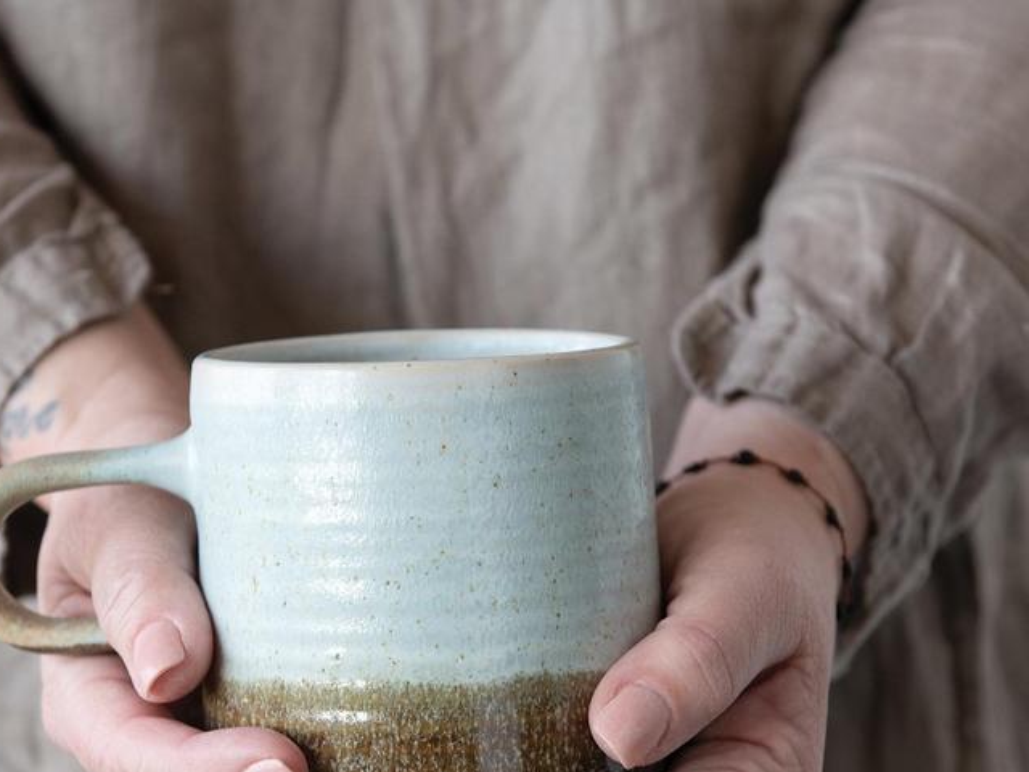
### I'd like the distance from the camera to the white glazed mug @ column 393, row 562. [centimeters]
41.7

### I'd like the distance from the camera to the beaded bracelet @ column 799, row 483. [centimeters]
50.0

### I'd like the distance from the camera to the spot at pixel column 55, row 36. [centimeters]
57.3

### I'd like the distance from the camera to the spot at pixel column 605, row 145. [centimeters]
57.2

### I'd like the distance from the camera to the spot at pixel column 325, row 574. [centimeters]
42.1

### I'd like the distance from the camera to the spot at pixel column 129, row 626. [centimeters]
43.7

